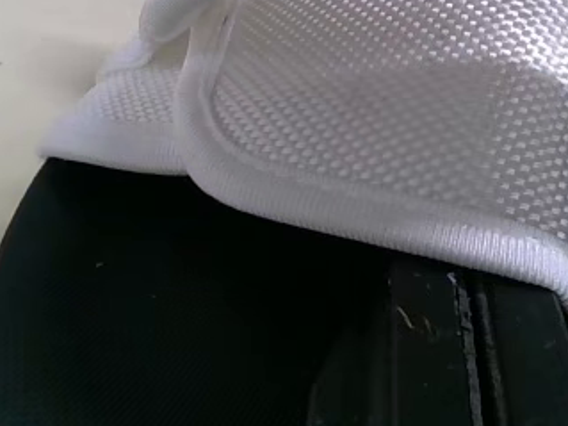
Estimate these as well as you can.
direct distance the spot at pixel (25, 353)–the spot at pixel (100, 416) (cm)	1.5
depth at the spot at pixel (25, 353) (cm)	10.1
the spot at pixel (100, 416) vs the spot at pixel (390, 220) farther	spot at pixel (100, 416)
the spot at pixel (145, 164) vs the spot at pixel (428, 0) farther	spot at pixel (145, 164)
range the spot at pixel (428, 0) to the spot at pixel (145, 164) (cm)	4.6
